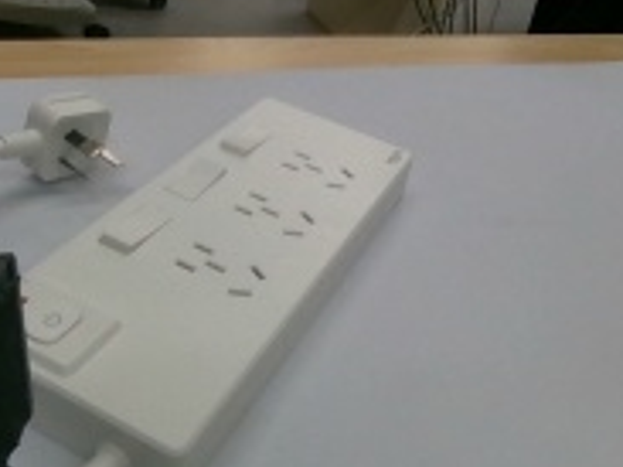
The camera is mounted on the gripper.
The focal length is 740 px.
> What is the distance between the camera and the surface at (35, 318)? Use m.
0.234 meters
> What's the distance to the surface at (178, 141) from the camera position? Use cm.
38.5 centimeters
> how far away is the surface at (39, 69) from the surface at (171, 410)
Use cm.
31.8 centimeters
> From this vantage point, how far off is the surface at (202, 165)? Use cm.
32.4 centimeters
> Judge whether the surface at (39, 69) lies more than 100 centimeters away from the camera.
no
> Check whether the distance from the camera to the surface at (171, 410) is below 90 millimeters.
no
